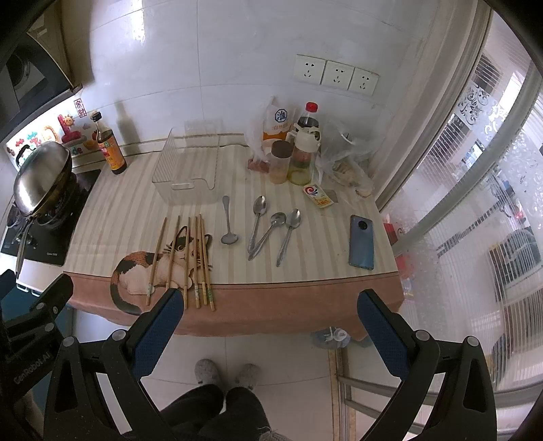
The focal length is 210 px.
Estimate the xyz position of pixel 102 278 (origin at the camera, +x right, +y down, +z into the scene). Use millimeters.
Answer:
(-422, 120, 387)

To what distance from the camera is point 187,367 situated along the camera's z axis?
88.7cm

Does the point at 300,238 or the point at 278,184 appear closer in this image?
the point at 300,238

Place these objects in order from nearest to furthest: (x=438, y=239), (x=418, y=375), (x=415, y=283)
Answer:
(x=418, y=375), (x=438, y=239), (x=415, y=283)

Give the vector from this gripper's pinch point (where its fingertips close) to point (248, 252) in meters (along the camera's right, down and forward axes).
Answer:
(-0.052, 0.014, 0.345)

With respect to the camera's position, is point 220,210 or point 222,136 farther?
point 222,136

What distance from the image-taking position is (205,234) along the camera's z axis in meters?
0.484

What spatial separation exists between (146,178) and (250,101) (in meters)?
0.392

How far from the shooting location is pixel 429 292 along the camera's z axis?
48.0 cm

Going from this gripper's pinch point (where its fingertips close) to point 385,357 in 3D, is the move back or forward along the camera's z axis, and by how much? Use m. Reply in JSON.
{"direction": "back", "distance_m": 0.056}

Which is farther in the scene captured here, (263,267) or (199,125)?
(199,125)

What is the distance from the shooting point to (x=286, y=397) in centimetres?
86.4

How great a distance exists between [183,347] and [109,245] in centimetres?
79.4

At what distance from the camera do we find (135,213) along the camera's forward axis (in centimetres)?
48.9

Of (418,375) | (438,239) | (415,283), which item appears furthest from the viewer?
(415,283)

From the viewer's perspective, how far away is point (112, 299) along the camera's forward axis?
1.209ft

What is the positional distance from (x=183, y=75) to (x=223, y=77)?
11.4 cm

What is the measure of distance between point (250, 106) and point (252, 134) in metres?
0.106

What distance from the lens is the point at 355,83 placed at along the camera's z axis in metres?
0.466

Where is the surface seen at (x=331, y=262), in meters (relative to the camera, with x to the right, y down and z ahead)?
(0.143, 0.076, 0.483)

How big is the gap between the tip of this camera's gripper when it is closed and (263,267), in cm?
33.5

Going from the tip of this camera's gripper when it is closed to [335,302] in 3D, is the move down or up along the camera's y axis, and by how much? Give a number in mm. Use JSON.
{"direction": "down", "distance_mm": 125}

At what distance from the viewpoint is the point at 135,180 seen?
547 mm

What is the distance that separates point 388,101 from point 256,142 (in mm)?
454

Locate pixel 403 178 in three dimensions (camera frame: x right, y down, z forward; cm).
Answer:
(41.9, -16.5, 55.7)

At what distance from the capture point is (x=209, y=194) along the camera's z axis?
492 mm

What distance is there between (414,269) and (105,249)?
0.911m
